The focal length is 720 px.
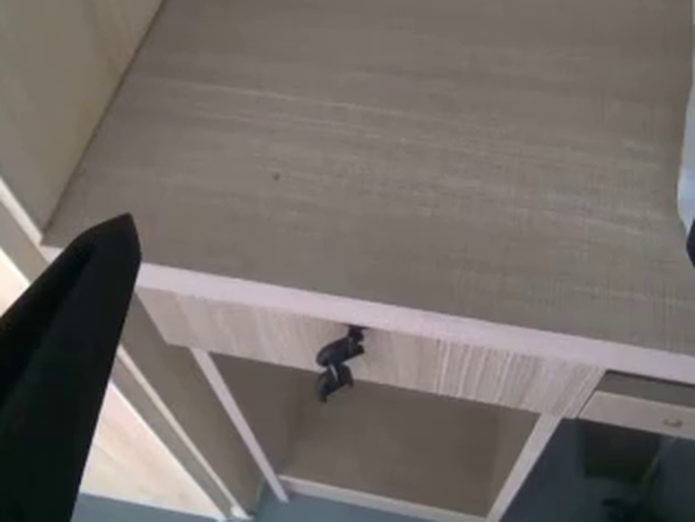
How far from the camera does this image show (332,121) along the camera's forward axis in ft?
1.417

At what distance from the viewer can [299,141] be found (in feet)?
1.394

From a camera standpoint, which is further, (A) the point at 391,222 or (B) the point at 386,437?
(B) the point at 386,437

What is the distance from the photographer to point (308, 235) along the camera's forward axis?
0.390 m

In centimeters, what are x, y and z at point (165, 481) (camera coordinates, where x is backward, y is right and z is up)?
(-79.7, -20.3, -24.6)

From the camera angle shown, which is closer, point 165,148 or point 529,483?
point 165,148

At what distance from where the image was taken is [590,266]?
1.231ft

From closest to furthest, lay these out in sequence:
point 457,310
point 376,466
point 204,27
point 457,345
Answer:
point 457,310 → point 457,345 → point 204,27 → point 376,466

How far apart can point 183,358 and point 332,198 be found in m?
0.284

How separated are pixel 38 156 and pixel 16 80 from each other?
0.146 feet

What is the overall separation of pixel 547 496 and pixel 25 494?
1.015 metres

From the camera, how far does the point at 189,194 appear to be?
409 mm

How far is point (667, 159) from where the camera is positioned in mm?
411

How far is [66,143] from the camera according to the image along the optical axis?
1.338 ft

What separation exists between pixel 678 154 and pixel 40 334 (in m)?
0.398

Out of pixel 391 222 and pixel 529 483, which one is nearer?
pixel 391 222

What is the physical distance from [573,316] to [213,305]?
0.208 meters

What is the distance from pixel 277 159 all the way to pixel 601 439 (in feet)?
2.684

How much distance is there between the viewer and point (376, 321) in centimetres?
38.7

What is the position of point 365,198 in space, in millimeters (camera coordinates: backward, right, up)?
(-402, 10, 35)

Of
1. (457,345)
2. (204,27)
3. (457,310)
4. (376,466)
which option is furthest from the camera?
(376,466)

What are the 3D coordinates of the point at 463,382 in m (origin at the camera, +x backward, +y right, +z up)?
(-0.477, 0.077, -0.081)

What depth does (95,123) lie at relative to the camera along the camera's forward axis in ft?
1.425
